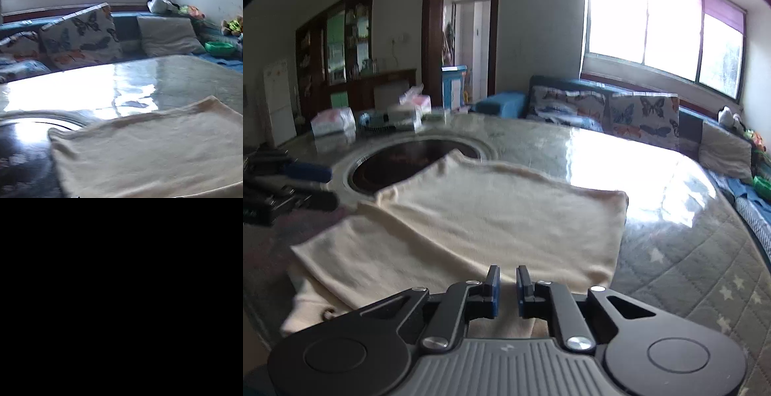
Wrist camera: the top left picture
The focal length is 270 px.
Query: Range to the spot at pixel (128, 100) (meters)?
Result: 0.48 m
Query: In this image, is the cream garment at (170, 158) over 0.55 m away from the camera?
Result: No
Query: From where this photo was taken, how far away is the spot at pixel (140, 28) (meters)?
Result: 2.39 m
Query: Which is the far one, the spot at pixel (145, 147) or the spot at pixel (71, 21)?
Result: The spot at pixel (71, 21)
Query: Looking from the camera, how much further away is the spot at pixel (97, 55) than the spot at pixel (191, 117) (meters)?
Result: 1.72 m
